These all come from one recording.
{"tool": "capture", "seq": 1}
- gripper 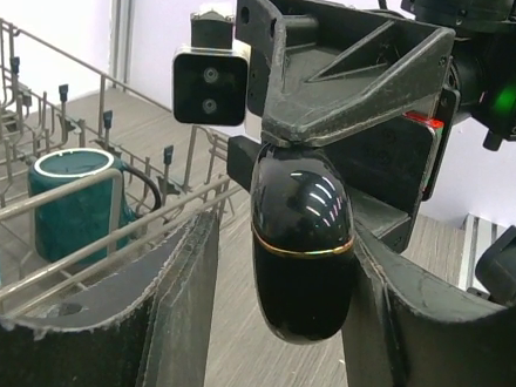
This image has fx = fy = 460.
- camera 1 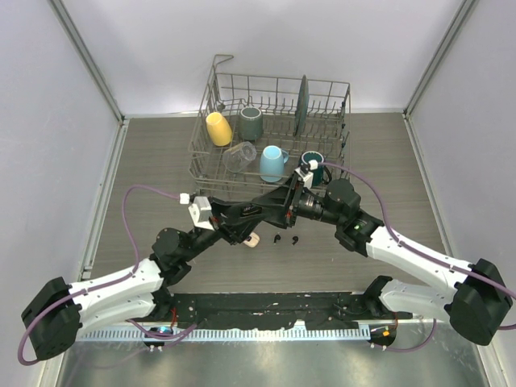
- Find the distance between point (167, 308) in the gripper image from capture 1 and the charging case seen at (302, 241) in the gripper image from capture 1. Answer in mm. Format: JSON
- {"answer_mm": 32}
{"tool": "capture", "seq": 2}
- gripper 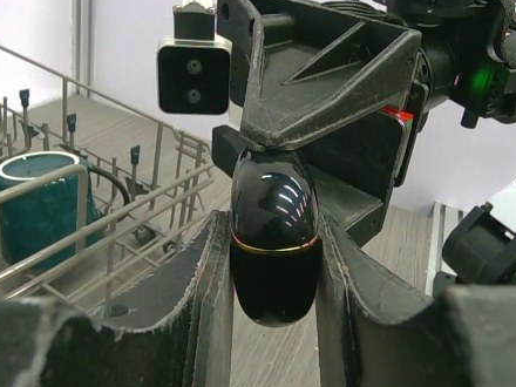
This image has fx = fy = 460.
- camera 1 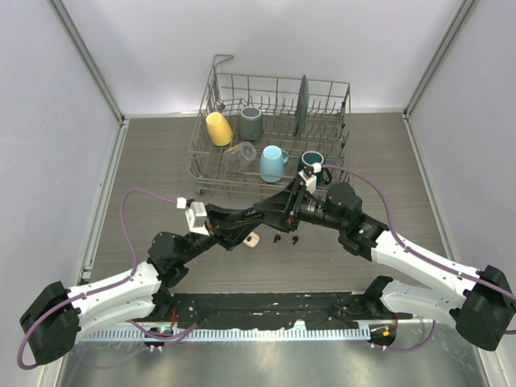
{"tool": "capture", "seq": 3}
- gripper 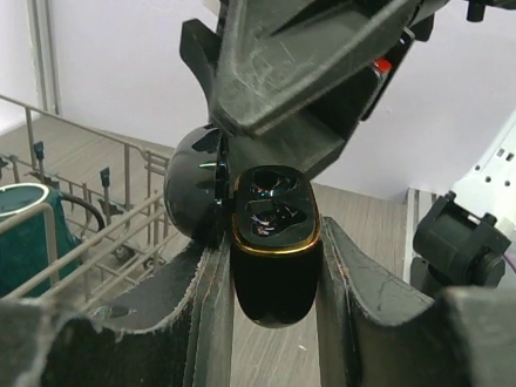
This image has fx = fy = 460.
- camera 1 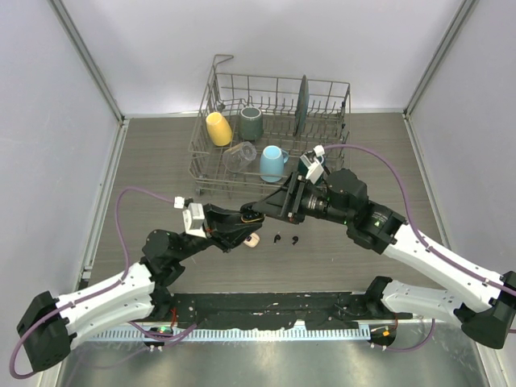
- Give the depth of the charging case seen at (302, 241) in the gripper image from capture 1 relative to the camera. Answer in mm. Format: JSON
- {"answer_mm": 100}
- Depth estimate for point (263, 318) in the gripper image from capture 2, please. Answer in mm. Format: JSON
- {"answer_mm": 127}
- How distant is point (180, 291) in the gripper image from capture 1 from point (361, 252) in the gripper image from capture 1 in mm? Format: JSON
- {"answer_mm": 42}
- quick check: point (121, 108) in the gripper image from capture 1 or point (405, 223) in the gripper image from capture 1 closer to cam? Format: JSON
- {"answer": "point (405, 223) in the gripper image from capture 1"}
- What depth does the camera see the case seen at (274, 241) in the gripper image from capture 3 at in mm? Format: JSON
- {"answer_mm": 117}
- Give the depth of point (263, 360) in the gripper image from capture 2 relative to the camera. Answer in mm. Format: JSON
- {"answer_mm": 440}
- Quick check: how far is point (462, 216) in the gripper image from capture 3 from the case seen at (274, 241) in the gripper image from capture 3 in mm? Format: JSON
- {"answer_mm": 392}
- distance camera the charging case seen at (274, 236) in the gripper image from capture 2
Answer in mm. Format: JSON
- {"answer_mm": 114}
